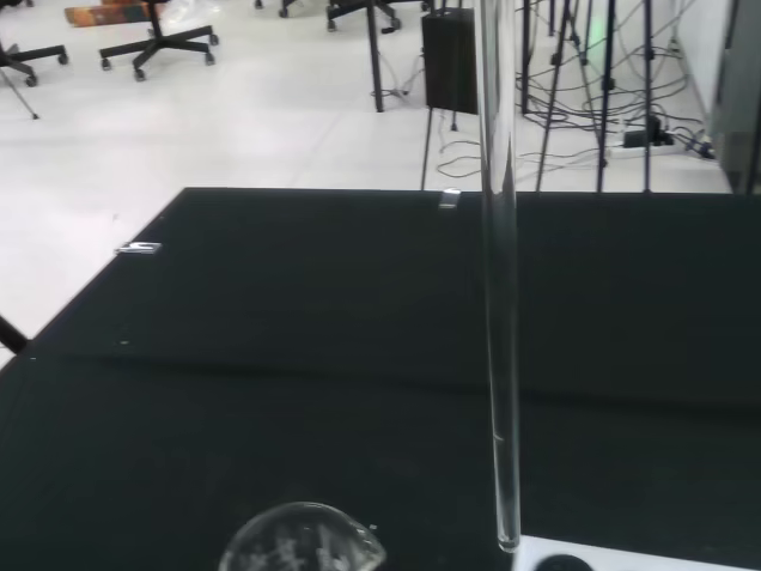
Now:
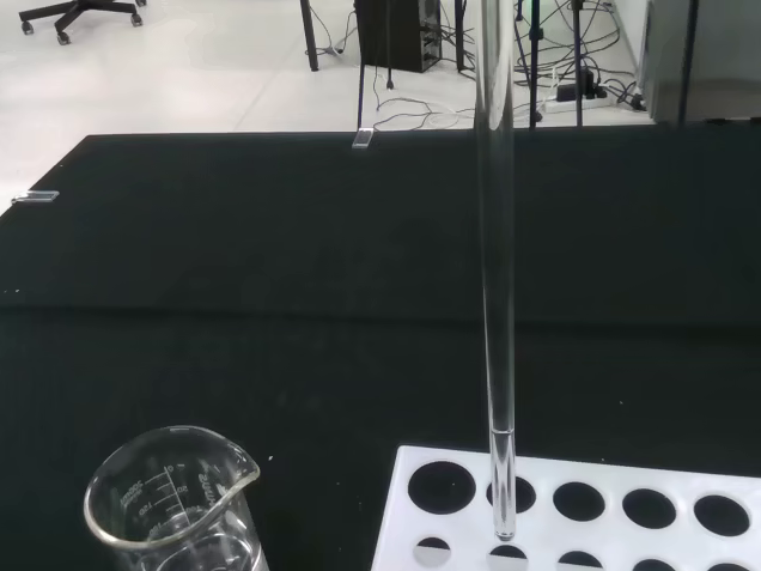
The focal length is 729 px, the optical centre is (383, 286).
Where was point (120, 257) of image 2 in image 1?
[220, 313]
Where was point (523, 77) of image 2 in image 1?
[589, 122]
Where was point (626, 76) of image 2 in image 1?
[694, 123]
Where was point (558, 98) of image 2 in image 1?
[624, 144]
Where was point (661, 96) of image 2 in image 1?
[731, 145]
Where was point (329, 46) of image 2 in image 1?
[395, 87]
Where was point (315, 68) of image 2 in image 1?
[380, 110]
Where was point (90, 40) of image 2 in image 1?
[164, 77]
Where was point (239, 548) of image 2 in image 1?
out of view
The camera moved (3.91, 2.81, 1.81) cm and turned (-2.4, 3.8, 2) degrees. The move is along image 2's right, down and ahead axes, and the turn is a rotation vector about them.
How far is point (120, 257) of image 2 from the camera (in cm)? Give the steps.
Same point in image 1: (220, 313)
Lens distortion: small
Corrected for the turn = (220, 313) rotated by (2.4, -3.8, -2) degrees = (169, 289)
Disparity in x = 169 - 120 = 49 px
Pixels from centre = 169 - 383 = -214 px
Depth = (focal length × move right - pixels from centre × move ahead) / disparity = (729 × 3.91 - (-214) × 1.81) / 49 = (2850.39 - (-387.34)) / 49 = 3237.73 / 49 = 66.1 cm
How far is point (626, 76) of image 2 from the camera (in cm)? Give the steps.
Same point in image 1: (694, 123)
Lens distortion: small
Corrected for the turn = (694, 123) rotated by (2.4, -3.8, -2) degrees = (635, 85)
Disparity in x = 635 - 626 = 9 px, too small to triangulate
Estimated depth ≈ 265.7 cm
